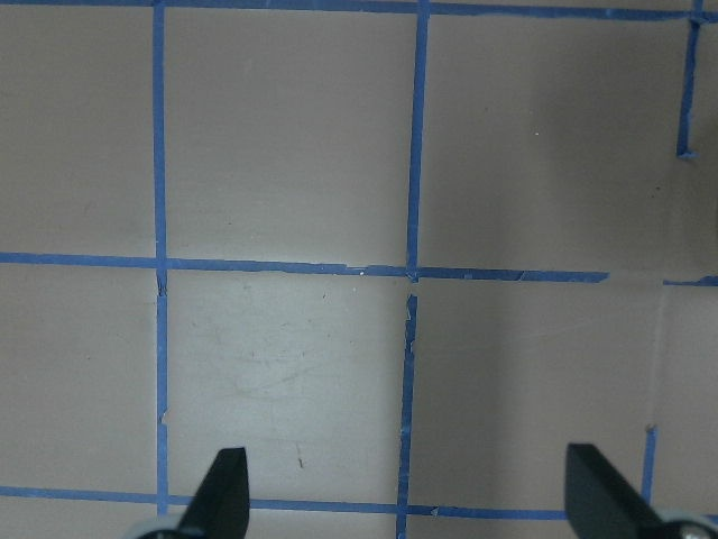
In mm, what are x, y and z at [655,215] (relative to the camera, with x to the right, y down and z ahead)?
(273, -53, 483)

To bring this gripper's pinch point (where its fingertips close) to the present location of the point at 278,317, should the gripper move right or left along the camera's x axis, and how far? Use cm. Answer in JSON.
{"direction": "left", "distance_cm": 9.2}

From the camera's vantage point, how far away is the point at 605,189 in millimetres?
481

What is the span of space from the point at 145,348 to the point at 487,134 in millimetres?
383

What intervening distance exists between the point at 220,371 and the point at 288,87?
0.905ft

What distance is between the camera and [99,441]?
0.52 metres

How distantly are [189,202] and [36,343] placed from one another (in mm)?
205

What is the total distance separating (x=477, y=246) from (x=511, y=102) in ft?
0.44

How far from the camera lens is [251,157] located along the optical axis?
482 mm

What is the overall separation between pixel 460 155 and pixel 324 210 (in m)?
0.14

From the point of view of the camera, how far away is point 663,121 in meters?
0.47

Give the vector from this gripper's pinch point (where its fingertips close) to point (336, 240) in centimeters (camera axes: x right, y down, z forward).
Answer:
(-3.7, -8.6, 32.9)

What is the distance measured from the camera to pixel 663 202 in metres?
0.48

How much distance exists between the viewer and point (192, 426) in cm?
51.2

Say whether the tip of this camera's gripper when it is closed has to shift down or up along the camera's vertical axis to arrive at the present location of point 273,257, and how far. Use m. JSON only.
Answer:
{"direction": "up", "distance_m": 0.071}

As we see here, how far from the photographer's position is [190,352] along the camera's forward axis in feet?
1.65

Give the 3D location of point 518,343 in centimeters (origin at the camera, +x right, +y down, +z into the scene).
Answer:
(15.0, 6.8, 49.8)

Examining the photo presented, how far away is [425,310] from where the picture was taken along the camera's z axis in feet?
1.63

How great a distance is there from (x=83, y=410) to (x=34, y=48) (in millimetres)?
344

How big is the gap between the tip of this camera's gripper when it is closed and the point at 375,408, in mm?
355

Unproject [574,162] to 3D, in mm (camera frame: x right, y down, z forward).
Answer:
(196, -101, 479)

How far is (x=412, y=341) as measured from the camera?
1.639 feet
